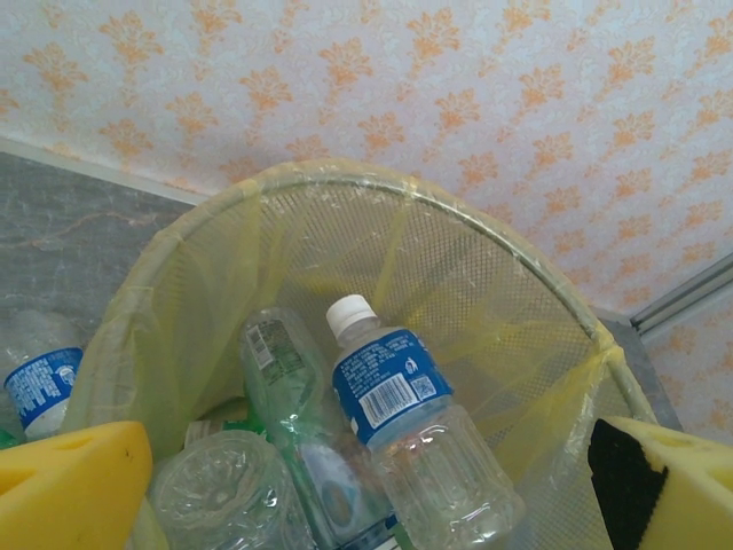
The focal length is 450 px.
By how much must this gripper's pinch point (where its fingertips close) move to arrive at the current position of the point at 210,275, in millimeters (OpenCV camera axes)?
(-73, -35, 120)

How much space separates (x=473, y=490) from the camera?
0.755ft

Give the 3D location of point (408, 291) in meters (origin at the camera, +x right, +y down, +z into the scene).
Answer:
(0.034, 0.011, 0.329)

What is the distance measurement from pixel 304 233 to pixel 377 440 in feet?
0.409

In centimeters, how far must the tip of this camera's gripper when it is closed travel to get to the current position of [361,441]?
17.8

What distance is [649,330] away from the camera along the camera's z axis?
2.776 ft

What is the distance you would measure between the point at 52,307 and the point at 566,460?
45.4 cm

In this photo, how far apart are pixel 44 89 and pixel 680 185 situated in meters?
0.814

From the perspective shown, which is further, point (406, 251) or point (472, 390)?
point (472, 390)

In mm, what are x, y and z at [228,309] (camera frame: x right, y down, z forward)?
(-72, 18, 245)

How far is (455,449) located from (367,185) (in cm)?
15.5

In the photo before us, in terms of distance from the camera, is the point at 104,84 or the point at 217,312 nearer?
the point at 217,312

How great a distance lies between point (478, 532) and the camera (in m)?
0.221

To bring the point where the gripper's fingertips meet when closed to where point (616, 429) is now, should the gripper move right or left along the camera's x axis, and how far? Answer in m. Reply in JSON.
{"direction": "right", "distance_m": 0.046}

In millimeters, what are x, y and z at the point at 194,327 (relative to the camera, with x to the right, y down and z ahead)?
(-81, 25, 218)

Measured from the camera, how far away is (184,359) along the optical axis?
0.222 meters

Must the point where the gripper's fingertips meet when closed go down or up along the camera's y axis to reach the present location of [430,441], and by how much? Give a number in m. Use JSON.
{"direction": "down", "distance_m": 0.054}

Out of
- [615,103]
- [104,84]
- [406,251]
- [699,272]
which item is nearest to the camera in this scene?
[406,251]

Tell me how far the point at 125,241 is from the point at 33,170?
137 millimetres

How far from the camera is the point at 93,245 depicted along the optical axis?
48.2cm

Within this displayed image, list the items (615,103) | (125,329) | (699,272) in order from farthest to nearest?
(699,272) → (615,103) → (125,329)

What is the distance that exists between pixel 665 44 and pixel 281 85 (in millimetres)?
417

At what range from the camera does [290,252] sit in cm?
27.1

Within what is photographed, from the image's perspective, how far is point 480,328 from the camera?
12.48 inches

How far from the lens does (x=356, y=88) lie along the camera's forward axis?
50.7 cm

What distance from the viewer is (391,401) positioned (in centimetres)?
24.9

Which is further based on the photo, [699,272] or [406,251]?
[699,272]
